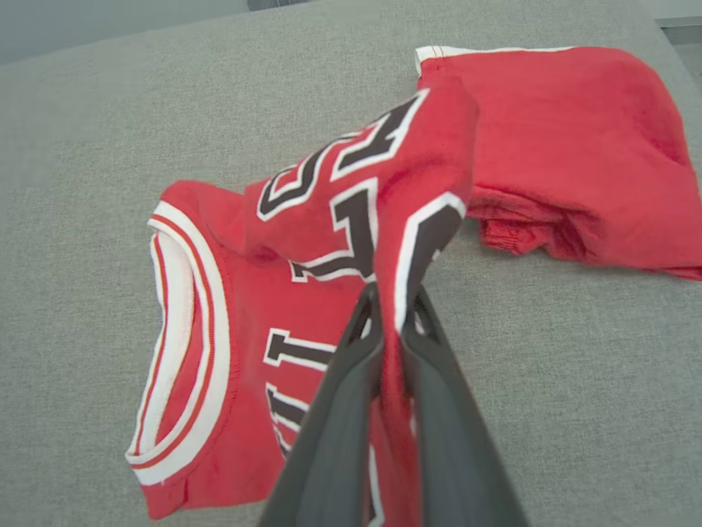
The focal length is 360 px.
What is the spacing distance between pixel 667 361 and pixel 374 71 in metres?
0.283

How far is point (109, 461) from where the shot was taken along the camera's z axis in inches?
8.44

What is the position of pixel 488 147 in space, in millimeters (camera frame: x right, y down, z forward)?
(77, -65, 195)

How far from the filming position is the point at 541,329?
203 millimetres

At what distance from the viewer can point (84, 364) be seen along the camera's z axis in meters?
0.232

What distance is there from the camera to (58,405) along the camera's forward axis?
226mm

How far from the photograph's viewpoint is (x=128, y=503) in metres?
0.207

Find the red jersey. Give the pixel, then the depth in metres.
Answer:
(204, 330), 0.226 metres

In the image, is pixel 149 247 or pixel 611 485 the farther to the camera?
pixel 149 247

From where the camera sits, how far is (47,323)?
0.810 feet

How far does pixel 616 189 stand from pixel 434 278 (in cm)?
10.9

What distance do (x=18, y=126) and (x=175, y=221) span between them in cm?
22.2

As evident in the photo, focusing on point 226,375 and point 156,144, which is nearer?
point 226,375

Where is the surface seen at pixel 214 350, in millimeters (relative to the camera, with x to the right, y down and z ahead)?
(-81, 52, 222)

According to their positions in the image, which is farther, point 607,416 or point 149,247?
point 149,247

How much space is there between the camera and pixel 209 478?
0.205 meters

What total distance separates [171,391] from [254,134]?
185 mm

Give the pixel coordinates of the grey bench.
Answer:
[606,381]

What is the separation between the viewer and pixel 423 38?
0.974 ft
